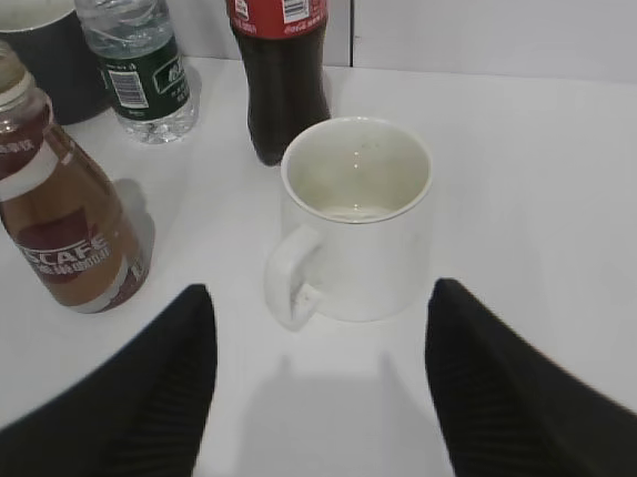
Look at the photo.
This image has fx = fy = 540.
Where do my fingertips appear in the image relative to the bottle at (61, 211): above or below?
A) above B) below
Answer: B)
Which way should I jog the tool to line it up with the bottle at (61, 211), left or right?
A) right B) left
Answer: B)
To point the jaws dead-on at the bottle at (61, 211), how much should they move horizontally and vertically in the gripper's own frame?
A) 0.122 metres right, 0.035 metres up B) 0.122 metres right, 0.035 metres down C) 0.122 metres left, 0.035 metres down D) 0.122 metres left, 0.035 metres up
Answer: C)
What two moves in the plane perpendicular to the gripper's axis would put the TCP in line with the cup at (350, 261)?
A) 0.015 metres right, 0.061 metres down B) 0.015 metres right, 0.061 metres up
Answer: A)
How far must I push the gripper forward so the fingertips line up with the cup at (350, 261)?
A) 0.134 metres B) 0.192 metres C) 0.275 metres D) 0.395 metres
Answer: A)
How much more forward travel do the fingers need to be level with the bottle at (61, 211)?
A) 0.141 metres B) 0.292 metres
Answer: A)
